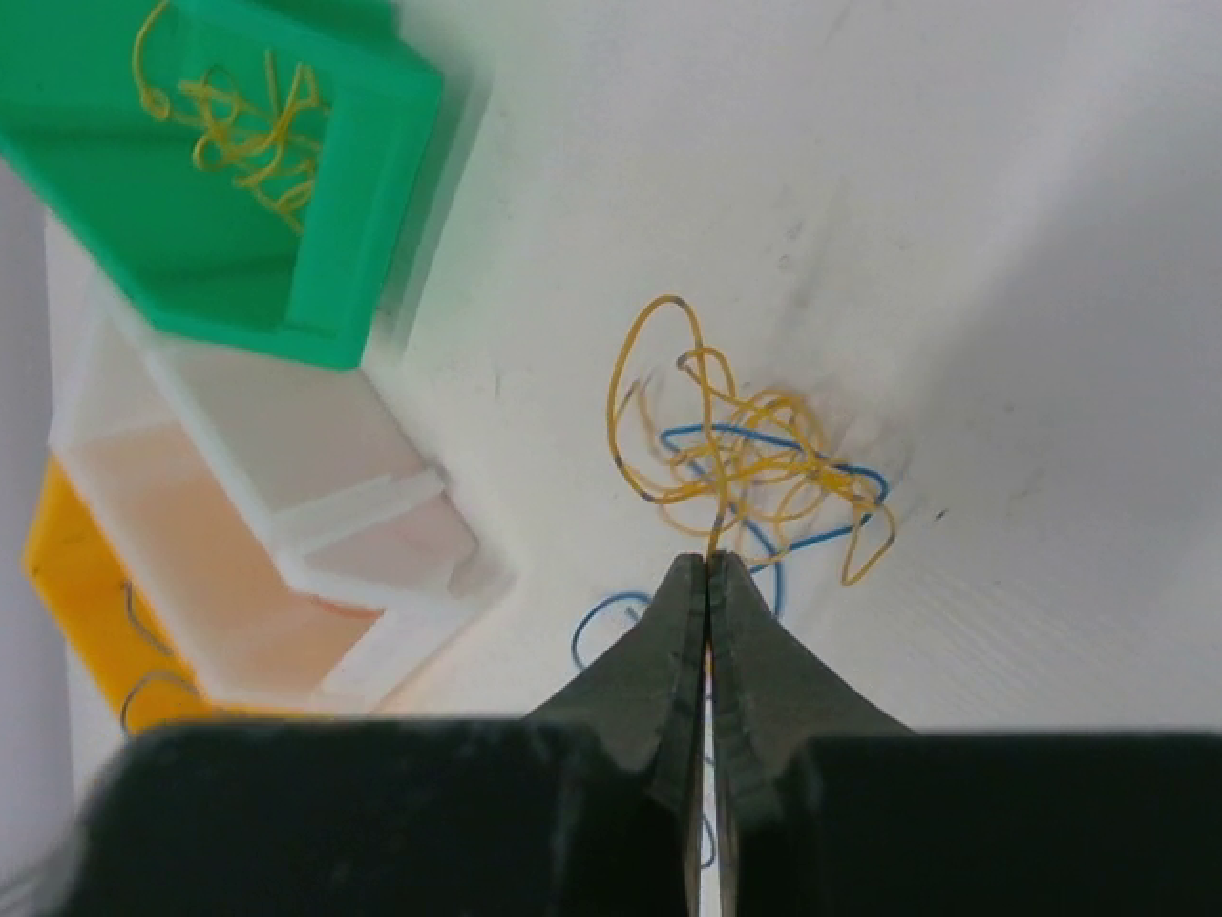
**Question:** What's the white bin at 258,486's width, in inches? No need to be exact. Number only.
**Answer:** 5

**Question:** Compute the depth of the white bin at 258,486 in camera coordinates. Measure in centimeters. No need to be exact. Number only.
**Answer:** 29

